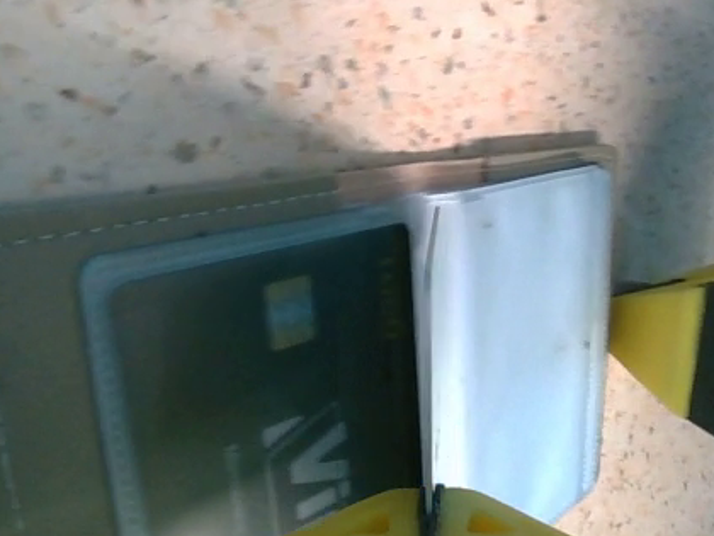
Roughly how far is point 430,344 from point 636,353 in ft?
0.27

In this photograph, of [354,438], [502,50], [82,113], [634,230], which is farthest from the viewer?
[634,230]

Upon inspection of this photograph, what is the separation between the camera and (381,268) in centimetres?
12.5

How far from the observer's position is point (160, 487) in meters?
0.10

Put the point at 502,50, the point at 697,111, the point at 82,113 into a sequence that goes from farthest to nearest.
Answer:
the point at 697,111 → the point at 502,50 → the point at 82,113

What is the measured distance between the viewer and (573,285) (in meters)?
0.17

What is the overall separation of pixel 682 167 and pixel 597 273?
0.273 feet

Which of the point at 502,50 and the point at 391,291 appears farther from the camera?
the point at 502,50

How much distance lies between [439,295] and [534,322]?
0.03 m

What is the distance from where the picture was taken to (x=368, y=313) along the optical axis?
125 mm

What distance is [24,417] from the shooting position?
91mm

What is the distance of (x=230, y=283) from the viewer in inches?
4.18

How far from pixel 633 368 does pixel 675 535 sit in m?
0.14

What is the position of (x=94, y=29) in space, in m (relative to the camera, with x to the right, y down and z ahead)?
(-0.034, -0.031, 0.090)

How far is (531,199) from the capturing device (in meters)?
0.15

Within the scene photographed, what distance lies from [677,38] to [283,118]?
16.0 cm

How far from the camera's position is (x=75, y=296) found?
0.305ft

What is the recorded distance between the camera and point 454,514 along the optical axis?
79 mm

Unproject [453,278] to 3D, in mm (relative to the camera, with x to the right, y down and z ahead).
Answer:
(20, 2, 134)

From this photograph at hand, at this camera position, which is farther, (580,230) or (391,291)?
(580,230)

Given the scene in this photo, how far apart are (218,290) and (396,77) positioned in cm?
5.4

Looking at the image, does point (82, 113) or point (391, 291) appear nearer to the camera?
point (82, 113)

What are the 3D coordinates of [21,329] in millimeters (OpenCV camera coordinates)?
(-43, 8, 89)
